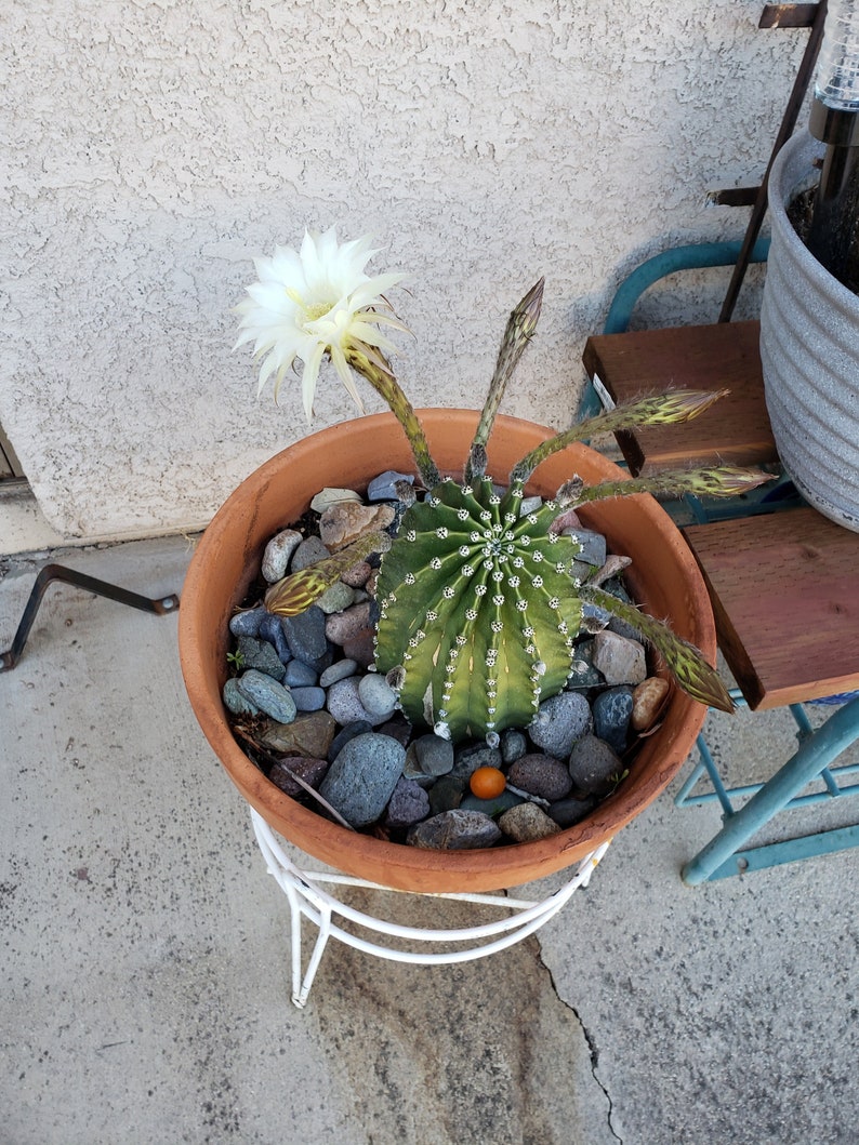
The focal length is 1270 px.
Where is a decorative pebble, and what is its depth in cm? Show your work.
Location: (454, 831)
Edge pixels: (406, 836), (497, 828)
Size in pixels = sqrt((497 - 406)^2 + (836 - 828)^2) = 91 px
Actual size ≈ 6.7 cm
Distance from the camera = focal length * actual size / size in pixels = 1270 * 6.7 / 91 = 93.5 cm
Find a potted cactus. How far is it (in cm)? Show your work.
Location: (450, 564)
Edge pixels: (276, 253), (602, 839)
Size in pixels = sqrt((602 - 276)^2 + (839 - 253)^2) = 671 px
Actual size ≈ 46.2 cm
Distance from the camera = focal length * actual size / size in pixels = 1270 * 46.2 / 671 = 87.4 cm
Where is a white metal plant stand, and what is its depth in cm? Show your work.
Location: (330, 908)
Edge pixels: (292, 911), (553, 915)
Size in pixels = sqrt((553 - 292)^2 + (915 - 911)^2) = 261 px
Actual size ≈ 21.6 cm
Distance from the camera = focal length * actual size / size in pixels = 1270 * 21.6 / 261 = 105.1 cm
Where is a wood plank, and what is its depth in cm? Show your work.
Location: (694, 372)
Edge pixels: (587, 343), (771, 431)
Size in pixels = sqrt((771 - 587)^2 + (431 - 343)^2) = 204 px
Actual size ≈ 17.8 cm
Distance from the camera = focal length * actual size / size in pixels = 1270 * 17.8 / 204 = 110.8 cm
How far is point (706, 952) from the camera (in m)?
1.22
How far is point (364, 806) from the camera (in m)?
0.94
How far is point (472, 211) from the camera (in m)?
1.14
